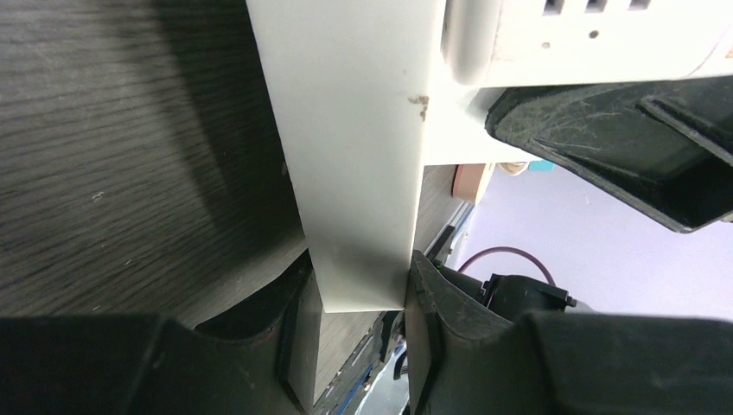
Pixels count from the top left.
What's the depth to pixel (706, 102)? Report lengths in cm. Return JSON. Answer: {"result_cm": 9.1}
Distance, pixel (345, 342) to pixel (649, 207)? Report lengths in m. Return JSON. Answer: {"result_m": 0.210}
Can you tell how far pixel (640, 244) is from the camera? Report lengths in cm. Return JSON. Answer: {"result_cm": 59.8}
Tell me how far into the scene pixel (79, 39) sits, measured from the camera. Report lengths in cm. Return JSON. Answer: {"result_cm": 6.3}
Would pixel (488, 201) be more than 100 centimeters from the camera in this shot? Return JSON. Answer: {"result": false}
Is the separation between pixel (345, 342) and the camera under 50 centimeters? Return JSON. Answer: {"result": true}
